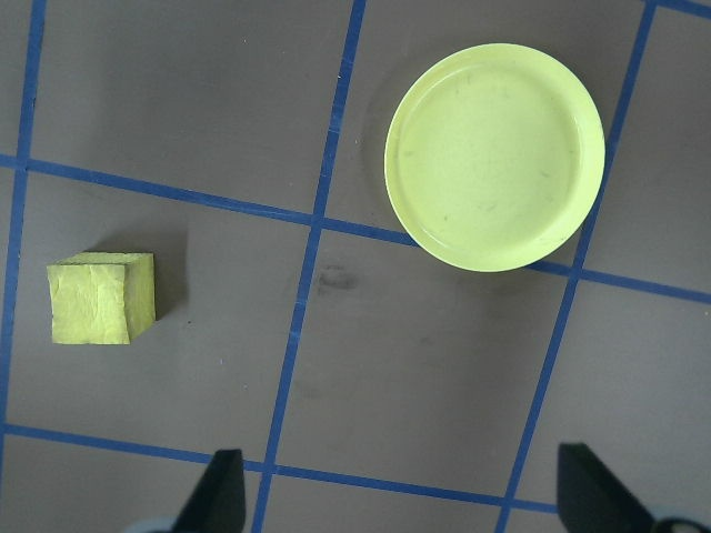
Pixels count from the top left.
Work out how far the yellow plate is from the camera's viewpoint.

roughly 43.5 cm

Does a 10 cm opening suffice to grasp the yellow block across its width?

yep

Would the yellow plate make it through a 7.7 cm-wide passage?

nope

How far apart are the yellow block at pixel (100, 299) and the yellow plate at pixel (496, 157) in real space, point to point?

roughly 33.4 cm

